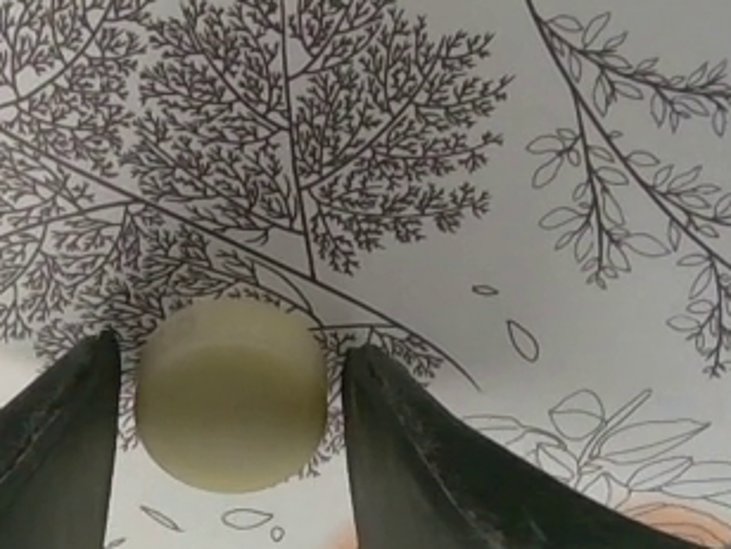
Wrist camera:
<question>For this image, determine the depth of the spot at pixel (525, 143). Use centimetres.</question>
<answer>13.7</answer>
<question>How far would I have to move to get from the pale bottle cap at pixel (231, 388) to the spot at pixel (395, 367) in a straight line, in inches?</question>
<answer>1.0</answer>
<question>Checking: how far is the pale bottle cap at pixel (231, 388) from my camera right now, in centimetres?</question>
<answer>13.9</answer>
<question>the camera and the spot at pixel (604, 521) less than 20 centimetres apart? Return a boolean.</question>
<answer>true</answer>
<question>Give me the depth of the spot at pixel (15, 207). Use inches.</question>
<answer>5.3</answer>
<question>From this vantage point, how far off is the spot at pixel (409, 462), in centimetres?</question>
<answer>9.8</answer>
